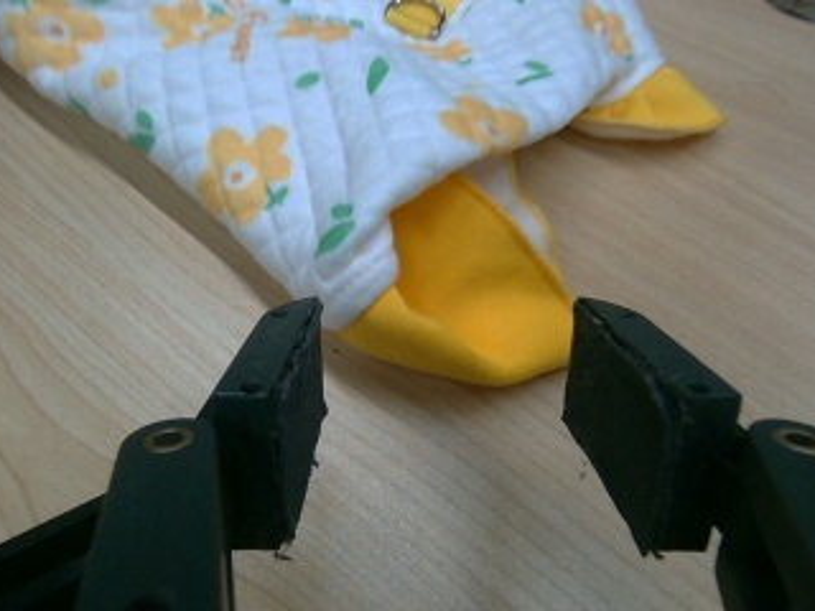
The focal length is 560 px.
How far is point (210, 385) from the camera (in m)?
0.143
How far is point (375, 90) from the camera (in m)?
0.150
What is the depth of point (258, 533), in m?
0.072
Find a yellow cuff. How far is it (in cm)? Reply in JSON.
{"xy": [469, 322], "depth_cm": 14.4}
